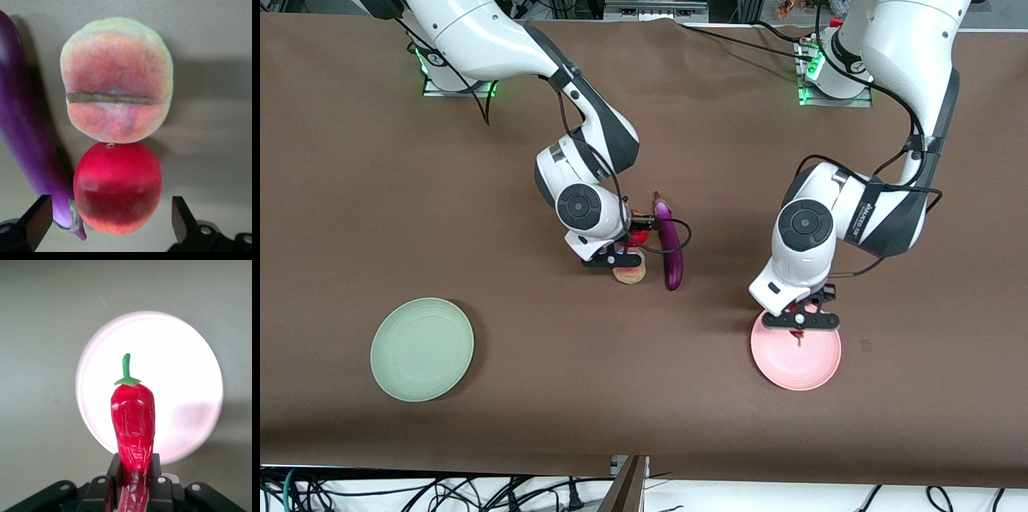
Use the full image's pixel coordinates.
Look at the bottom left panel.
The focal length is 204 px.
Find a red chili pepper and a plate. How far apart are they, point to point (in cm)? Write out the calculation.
Red chili pepper: at (132, 418), depth ≈ 13.1 cm
Plate: at (189, 381), depth ≈ 26.1 cm
Gap across the image ≈ 6.9 cm
Depth gap = 26.1 - 13.1 = 13.0 cm
Distance = √(gap across the image² + depth gap²) = √(6.9² + 13.0²) = 14.7 cm
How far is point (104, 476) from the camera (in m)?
0.121
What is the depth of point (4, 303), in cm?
35.4
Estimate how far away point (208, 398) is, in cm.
25.0
